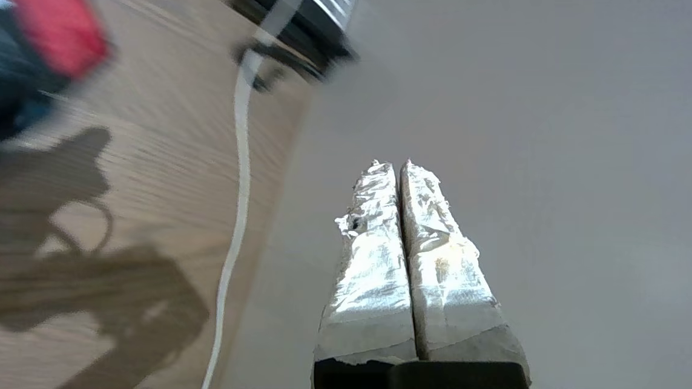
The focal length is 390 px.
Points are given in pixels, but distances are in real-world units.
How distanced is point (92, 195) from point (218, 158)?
0.624 ft

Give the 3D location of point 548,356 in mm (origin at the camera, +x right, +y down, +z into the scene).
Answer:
(234, 188, 436)

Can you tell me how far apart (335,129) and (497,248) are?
1.178 ft

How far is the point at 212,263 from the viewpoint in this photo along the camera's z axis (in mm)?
686

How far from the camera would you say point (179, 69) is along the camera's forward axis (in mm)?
575

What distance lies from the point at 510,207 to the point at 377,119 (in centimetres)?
26.9

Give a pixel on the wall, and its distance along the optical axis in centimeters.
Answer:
(549, 130), 48.9 centimeters

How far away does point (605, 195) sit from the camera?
0.44 metres

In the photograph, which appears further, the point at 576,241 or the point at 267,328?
the point at 267,328

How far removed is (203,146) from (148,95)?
0.11 meters

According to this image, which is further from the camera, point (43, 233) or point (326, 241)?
point (326, 241)

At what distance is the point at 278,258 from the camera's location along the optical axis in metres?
0.76

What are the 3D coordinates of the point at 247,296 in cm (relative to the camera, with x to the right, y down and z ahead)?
(-19.1, 20.1, 76.5)

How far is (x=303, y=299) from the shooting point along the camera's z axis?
0.70 metres

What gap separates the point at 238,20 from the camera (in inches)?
24.81

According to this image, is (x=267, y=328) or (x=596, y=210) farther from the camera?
(x=267, y=328)

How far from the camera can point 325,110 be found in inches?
29.24

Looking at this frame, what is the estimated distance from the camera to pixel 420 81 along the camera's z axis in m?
0.62
